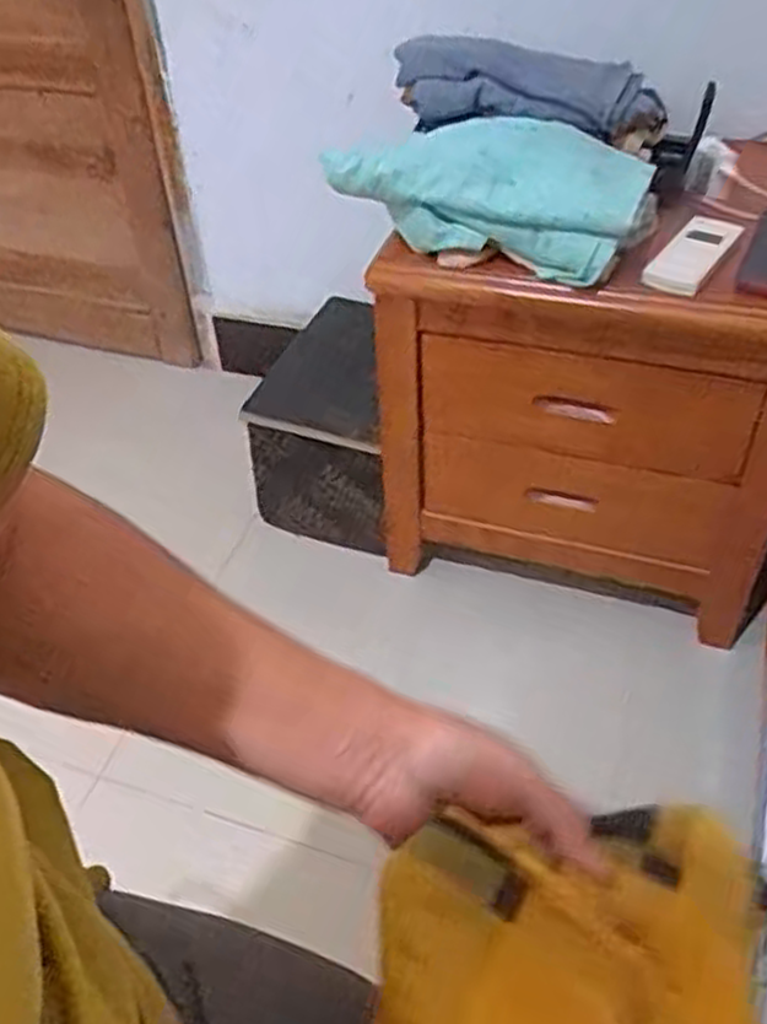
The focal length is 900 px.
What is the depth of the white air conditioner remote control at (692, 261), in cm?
89.7
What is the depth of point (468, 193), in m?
0.905
